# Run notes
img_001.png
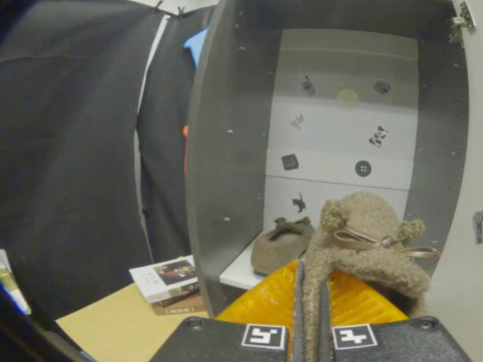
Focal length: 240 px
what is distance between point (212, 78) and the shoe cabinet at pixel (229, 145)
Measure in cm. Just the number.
13.0

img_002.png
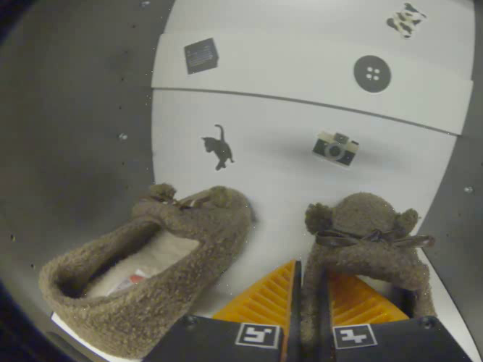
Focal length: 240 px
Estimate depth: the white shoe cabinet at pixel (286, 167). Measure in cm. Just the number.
24.2

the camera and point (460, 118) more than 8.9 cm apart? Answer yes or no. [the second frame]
yes

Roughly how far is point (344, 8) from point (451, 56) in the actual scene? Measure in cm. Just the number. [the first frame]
25.0

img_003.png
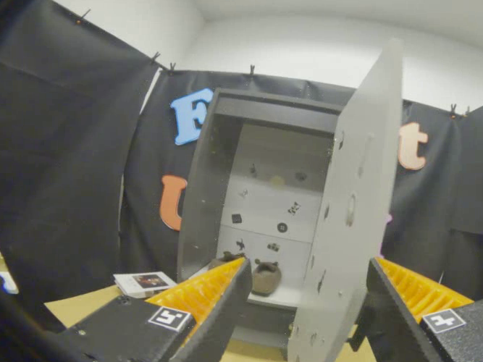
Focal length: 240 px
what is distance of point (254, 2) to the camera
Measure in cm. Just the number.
170.6

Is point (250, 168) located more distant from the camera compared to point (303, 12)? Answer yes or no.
no

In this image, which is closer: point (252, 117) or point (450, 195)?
point (252, 117)

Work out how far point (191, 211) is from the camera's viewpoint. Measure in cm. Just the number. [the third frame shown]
65.0

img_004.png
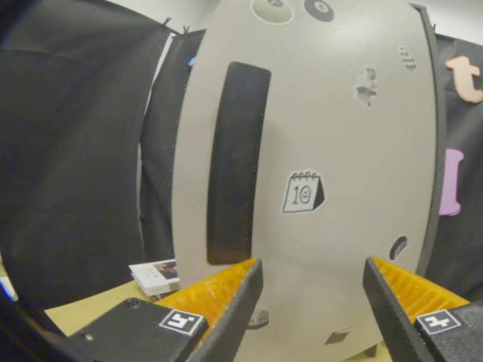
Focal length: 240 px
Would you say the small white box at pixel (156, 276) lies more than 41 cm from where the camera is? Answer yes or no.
yes

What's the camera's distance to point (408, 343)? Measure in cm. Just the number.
5.2

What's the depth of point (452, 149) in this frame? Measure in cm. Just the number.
64.6

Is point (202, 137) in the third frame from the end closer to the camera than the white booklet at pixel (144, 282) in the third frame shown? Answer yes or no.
yes

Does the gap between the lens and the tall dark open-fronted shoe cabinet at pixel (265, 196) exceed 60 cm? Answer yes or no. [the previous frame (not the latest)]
yes

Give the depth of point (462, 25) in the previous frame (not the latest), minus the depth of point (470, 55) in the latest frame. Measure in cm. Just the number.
39.8

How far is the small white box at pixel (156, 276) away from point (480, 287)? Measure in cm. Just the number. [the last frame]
135.4

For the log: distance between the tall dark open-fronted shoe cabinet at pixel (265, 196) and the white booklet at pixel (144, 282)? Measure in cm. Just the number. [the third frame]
69.5

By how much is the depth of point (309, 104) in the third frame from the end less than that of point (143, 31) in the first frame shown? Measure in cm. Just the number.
73.6

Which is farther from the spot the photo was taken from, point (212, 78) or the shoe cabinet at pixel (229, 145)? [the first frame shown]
shoe cabinet at pixel (229, 145)

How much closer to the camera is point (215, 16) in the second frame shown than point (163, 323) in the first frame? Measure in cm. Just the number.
38.4

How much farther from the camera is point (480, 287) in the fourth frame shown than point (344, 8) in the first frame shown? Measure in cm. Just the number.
21.9

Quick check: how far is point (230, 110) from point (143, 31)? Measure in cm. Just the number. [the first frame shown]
112.3

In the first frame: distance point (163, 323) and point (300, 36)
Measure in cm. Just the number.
100.8

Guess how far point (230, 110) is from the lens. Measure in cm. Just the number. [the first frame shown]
36.3

